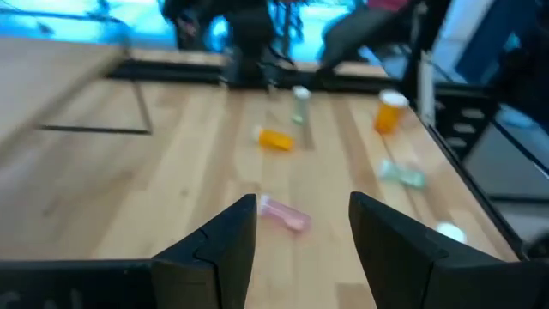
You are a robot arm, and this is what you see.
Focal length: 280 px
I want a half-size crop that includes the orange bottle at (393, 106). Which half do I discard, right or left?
left
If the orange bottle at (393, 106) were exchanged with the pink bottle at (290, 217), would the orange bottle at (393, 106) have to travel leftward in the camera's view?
yes
